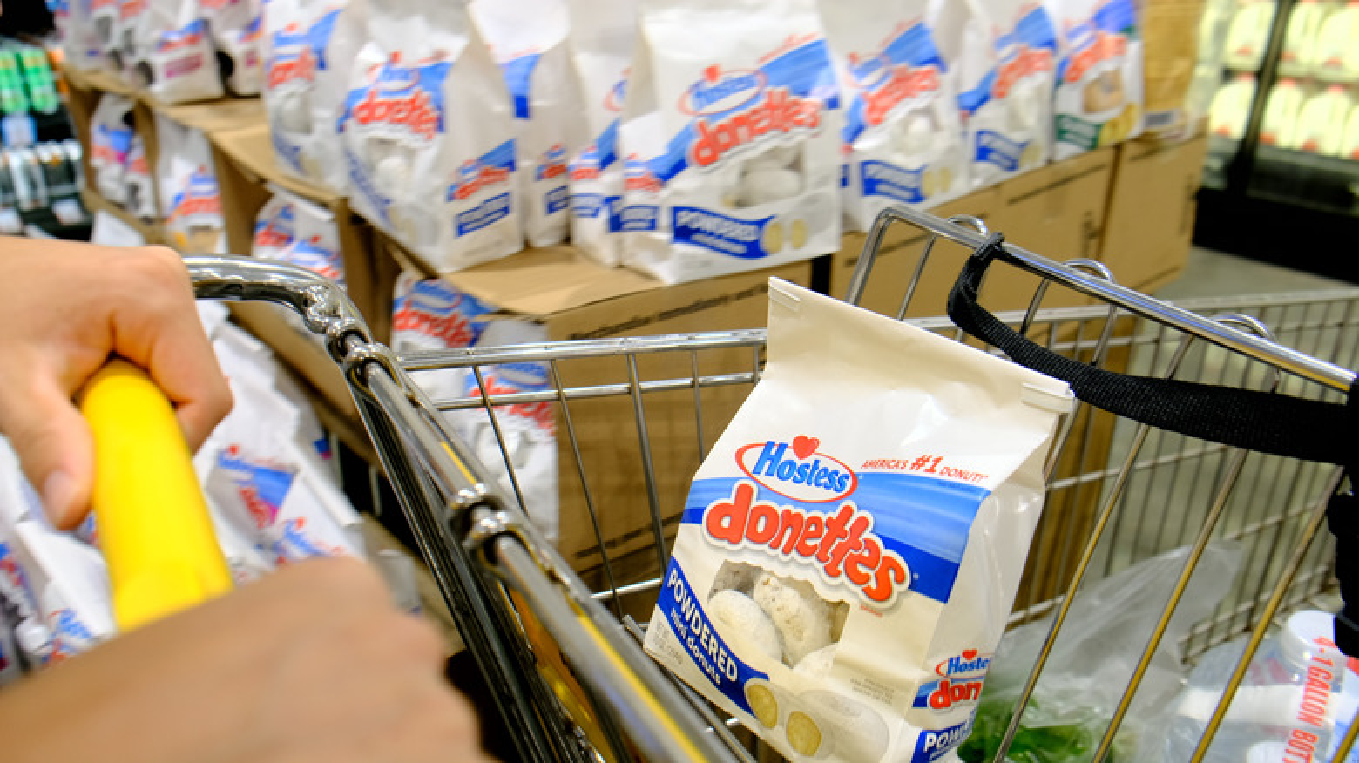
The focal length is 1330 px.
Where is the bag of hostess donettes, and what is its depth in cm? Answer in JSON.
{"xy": [189, 189], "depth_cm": 168.1}
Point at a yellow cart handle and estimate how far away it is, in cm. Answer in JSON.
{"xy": [147, 502], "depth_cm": 59.5}
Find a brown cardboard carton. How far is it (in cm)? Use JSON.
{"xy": [614, 420], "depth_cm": 110.2}
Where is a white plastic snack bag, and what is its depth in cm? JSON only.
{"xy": [516, 425], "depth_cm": 112.6}
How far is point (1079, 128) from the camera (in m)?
1.410
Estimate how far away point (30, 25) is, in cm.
247.8
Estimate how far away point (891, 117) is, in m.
1.235
